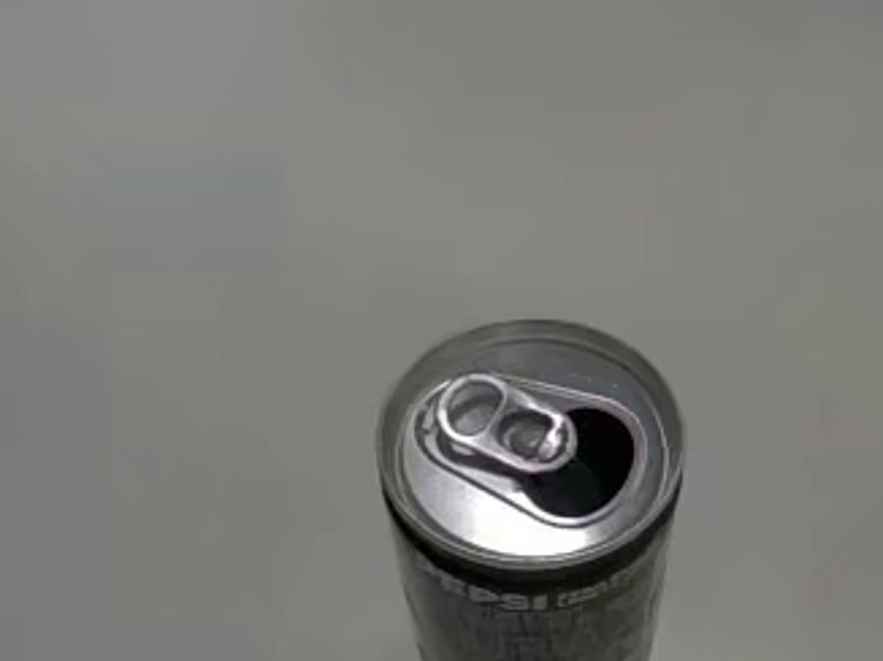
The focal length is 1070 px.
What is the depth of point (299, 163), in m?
0.365
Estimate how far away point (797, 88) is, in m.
0.406
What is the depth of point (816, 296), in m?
0.339
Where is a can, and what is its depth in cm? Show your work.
Position in the image: (532, 510)
Endpoints: (399, 549), (664, 549)
Size in pixels = 664 − 399 = 265 px
Real size ≈ 4.4 cm
Depth = focal length × real size / size in pixels = 1070 × 4.4 / 265 = 17.8 cm
